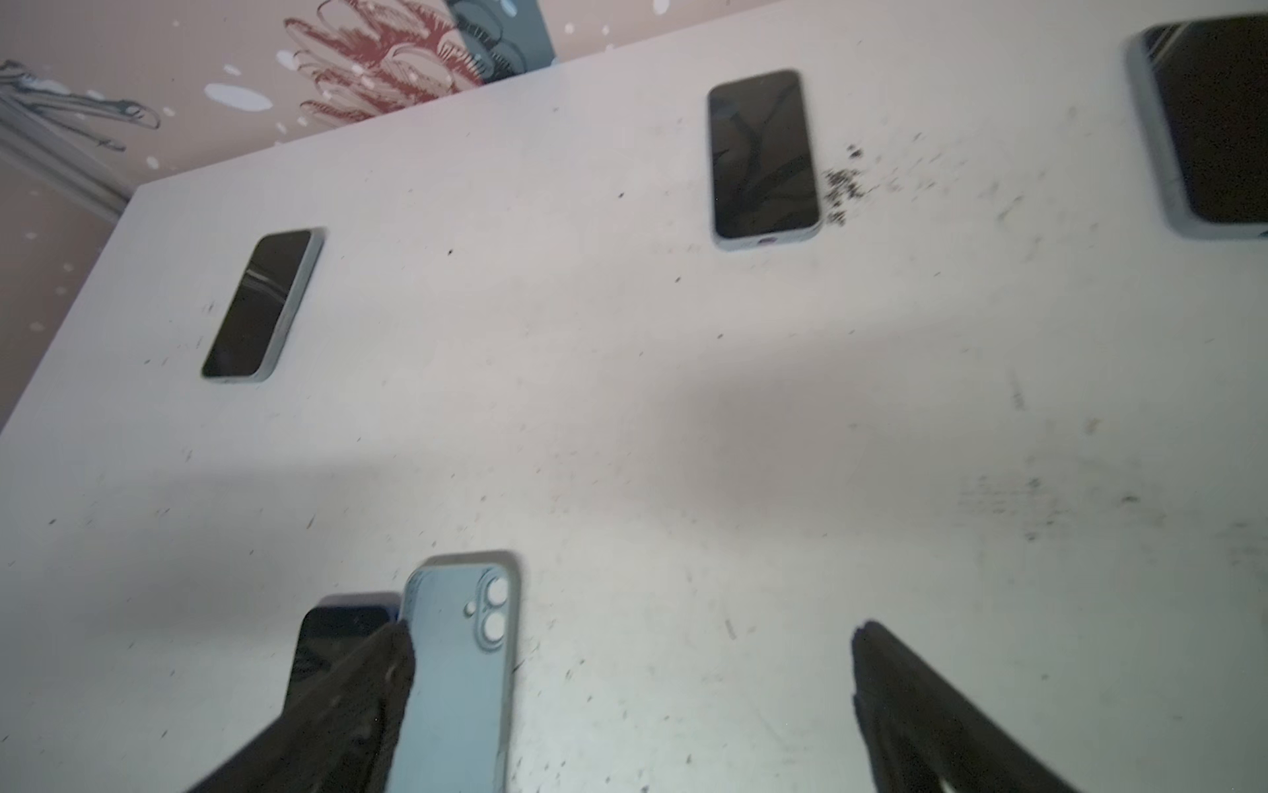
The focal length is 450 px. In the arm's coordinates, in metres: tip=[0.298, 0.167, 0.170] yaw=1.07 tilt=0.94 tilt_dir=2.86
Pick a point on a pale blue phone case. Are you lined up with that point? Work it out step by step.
Pale blue phone case: pixel (456, 728)
Where the gripper would land, going straight down: (714, 624)
Error right in the image ≈ -0.145 m
Error up in the image ≈ -0.048 m
Image right, in the arm's axes = (cos(yaw), sin(yaw)) = (cos(1.07), sin(1.07)) = (0.480, 0.877)
Image up, in the arm's axes = (-sin(yaw), cos(yaw)) = (-0.877, 0.480)
Move = error right * image right + error up * image up = -0.145 * (0.480, 0.877) + (-0.048) * (-0.877, 0.480) = (-0.028, -0.150) m
New position = tip + move = (0.298, 0.167) + (-0.028, -0.150) = (0.270, 0.017) m
Distance to move = sqrt((-0.028)^2 + (-0.150)^2) = 0.153 m
Lined up (within 0.02 m)? 0.153 >= 0.02, so no
